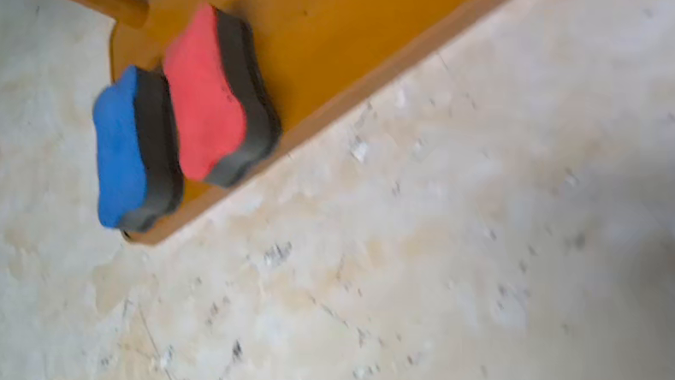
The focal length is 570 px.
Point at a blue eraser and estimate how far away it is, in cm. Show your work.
Pixel: (143, 186)
Edges: (133, 67), (142, 230)
Span in pixels = sqrt((142 - 133)**2 + (230 - 67)**2) = 163 px
Actual span ~ 7.0 cm
Distance = focal length * actual span / span in pixels = 570 * 7.0 / 163 = 24.5 cm
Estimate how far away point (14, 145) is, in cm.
40.8
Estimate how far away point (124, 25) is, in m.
0.324
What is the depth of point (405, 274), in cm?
18.9
